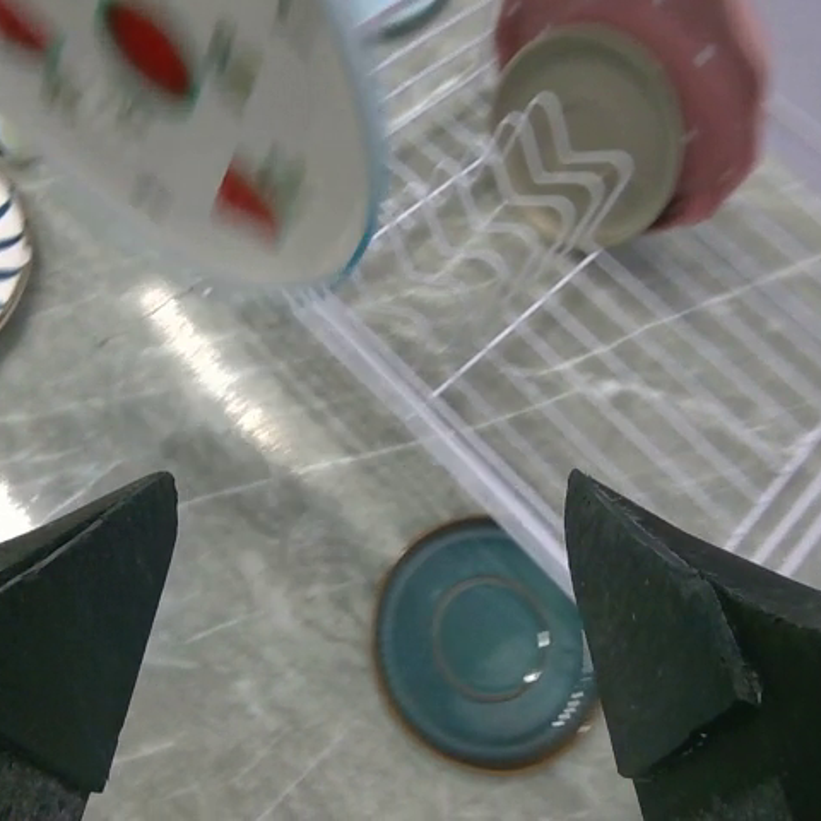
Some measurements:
> Hey, in this wrist-cam shot, is the rack at pixel 726,368 down or up from the watermelon-print plate at pixel 219,120?
down
> Which is it in the photo: is the watermelon-print plate at pixel 219,120 to the left or to the right of the rack at pixel 726,368?
left
> From this view, does the dark teal plate at pixel 483,659 appear narrower than 20 cm?
yep
> Which horizontal direction in the frame leads the rack at pixel 726,368 to the dark teal plate at pixel 483,659?
left
> in terms of distance from the camera, is the rack at pixel 726,368 farther or closer than the watermelon-print plate at pixel 219,120?
farther
> To head to the watermelon-print plate at pixel 219,120, should the dark teal plate at pixel 483,659 move down or up in the image?
up
> The watermelon-print plate at pixel 219,120 stays put; to reach it, must the dark teal plate at pixel 483,659 move farther from the camera or closer to it?
closer
